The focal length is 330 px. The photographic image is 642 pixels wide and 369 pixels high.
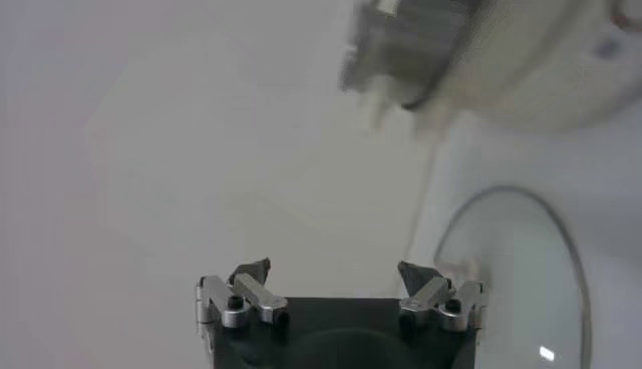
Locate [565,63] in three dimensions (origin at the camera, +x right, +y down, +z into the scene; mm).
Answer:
(170, -85, 228)

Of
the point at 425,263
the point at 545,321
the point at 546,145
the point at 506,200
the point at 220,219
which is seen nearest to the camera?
the point at 545,321

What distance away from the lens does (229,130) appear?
60.4 cm

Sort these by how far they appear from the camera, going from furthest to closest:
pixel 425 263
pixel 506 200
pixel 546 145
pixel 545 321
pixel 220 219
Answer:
pixel 220 219 > pixel 425 263 > pixel 506 200 > pixel 546 145 > pixel 545 321

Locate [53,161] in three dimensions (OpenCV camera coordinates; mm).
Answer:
(-490, -43, 596)

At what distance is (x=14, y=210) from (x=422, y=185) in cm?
75.8

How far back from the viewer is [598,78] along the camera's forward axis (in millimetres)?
234

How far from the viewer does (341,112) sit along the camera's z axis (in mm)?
609

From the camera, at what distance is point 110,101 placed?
1.935 ft

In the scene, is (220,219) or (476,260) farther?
(220,219)

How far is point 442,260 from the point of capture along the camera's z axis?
488mm

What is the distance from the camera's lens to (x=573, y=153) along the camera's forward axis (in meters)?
0.289

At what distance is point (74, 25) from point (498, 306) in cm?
77.5

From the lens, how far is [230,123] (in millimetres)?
602

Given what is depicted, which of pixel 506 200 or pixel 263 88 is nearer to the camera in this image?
pixel 506 200

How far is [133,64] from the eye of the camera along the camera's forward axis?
58.2 centimetres

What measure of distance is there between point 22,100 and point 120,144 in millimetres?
185

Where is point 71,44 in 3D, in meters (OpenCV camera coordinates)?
(-0.441, -0.248, 0.575)

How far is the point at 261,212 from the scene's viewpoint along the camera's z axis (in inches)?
24.72

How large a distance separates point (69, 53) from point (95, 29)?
6.4cm

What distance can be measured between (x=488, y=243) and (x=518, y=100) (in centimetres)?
18.4

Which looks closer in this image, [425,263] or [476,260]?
[476,260]

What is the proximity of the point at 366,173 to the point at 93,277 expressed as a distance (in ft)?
1.826
